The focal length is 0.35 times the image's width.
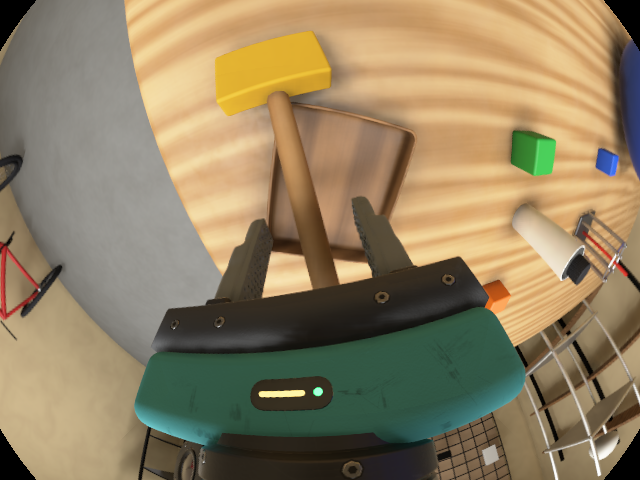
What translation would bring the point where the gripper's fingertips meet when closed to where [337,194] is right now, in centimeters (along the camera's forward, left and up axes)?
(9.0, -2.6, 3.6)

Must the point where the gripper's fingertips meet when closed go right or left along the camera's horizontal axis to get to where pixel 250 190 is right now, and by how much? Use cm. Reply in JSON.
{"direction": "left", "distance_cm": 7.1}

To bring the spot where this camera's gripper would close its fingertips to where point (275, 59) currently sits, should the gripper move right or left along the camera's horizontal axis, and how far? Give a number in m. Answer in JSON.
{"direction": "left", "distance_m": 0.028}

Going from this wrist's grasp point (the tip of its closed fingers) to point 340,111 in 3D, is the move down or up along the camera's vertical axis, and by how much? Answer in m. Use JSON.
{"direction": "up", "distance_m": 0.096}

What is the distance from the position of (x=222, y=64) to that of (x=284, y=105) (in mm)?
73

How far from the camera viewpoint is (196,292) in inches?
54.07

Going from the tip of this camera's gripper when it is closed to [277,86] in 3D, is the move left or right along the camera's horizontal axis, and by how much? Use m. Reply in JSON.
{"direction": "left", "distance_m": 0.025}

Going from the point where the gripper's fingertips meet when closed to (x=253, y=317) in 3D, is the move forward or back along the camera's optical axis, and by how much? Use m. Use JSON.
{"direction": "back", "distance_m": 0.089}

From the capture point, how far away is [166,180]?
92.8cm

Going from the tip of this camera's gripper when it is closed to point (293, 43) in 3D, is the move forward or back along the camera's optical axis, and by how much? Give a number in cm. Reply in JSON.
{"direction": "back", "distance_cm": 2.0}

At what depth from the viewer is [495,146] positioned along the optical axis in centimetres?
20.9

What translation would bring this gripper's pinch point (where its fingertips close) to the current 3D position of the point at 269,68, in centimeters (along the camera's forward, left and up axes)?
(-2.0, 3.1, 11.6)

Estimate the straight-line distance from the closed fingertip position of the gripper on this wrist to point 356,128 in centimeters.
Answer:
11.8

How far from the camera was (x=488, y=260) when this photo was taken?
0.32 meters

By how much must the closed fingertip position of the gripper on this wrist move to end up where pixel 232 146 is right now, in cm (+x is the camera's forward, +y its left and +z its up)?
(5.6, 8.5, 8.4)

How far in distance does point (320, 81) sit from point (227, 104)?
0.07 meters

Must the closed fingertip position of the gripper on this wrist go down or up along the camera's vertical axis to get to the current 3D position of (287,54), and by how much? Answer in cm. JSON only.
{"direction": "up", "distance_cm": 13.2}

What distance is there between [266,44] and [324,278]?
193 mm

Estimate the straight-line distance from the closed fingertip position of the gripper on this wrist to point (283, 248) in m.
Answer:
0.11

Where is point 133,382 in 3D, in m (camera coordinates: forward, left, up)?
(2.019, 2.785, -2.128)
